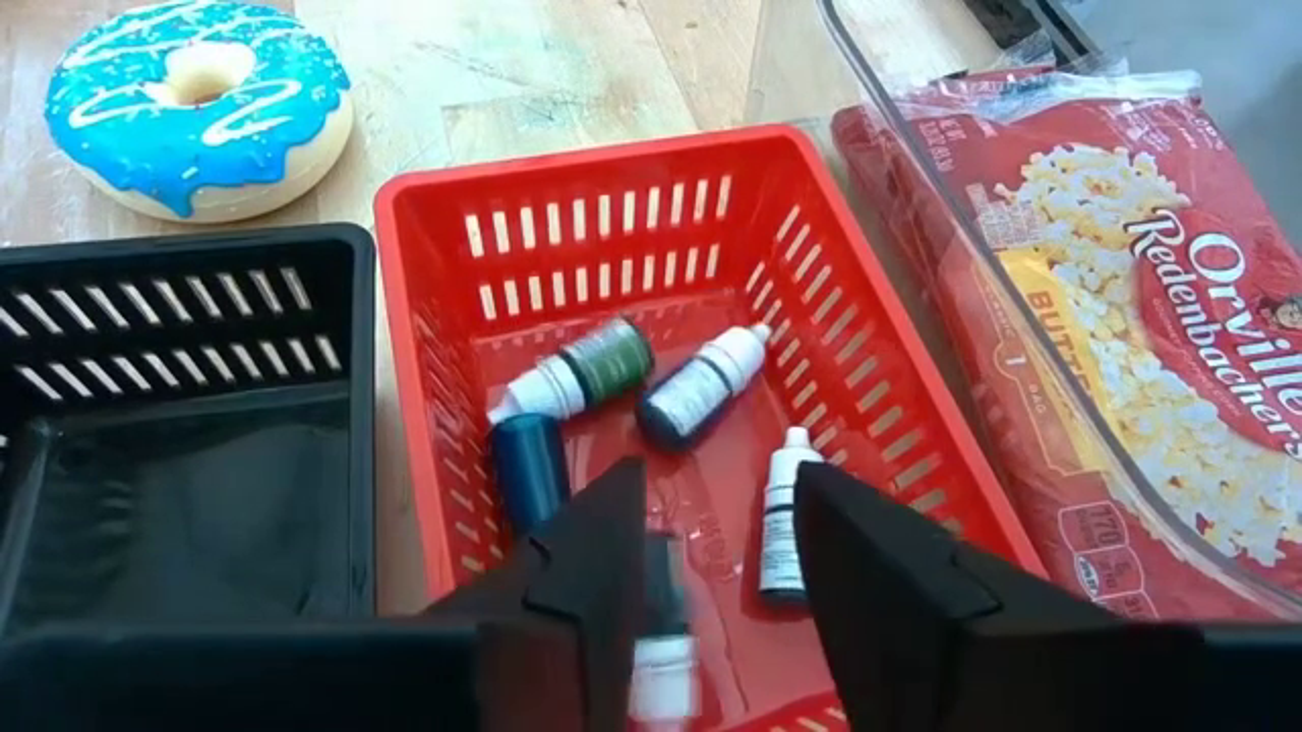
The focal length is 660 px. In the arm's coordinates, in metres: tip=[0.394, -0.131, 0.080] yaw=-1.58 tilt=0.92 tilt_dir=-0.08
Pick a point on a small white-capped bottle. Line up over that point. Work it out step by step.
Small white-capped bottle: at (662, 641)
Spot straight below the gripper: (670, 581)
Gap right in the image ≈ -0.002 m
Gap up in the image ≈ -0.015 m
Image right, in the arm's axes = (cos(yaw), sin(yaw)) = (cos(-1.58), sin(-1.58)) = (-0.009, -1.000)
Image up, in the arm's axes = (-sin(yaw), cos(yaw)) = (1.000, -0.009)
Move = gap right · image right + gap up · image up = -0.002 · (-0.009, -1.000) + (-0.015) · (1.000, -0.009) = (-0.015, 0.002) m
New position = tip + move = (0.394, -0.131) + (-0.015, 0.002) = (0.379, -0.129) m
Distance to move = √((-0.015)² + 0.002²) = 0.015 m
Already lined up (within 0.02 m)? 0.015 < 0.02, so yes
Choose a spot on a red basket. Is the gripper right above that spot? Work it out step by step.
Red basket: at (590, 194)
Spot straight below the gripper: (670, 581)
Gap right in the image ≈ -0.026 m
Gap up in the image ≈ 0.090 m
Image right, in the arm's axes = (cos(yaw), sin(yaw)) = (cos(-1.58), sin(-1.58)) = (-0.009, -1.000)
Image up, in the arm's axes = (-sin(yaw), cos(yaw)) = (1.000, -0.009)
Move = gap right · image right + gap up · image up = -0.026 · (-0.009, -1.000) + 0.090 · (1.000, -0.009) = (0.090, 0.025) m
New position = tip + move = (0.394, -0.131) + (0.090, 0.025) = (0.484, -0.106) m
Distance to move = √(0.090² + 0.025²) = 0.093 m
Lined up (within 0.02 m)? 0.093 ≥ 0.02, so no
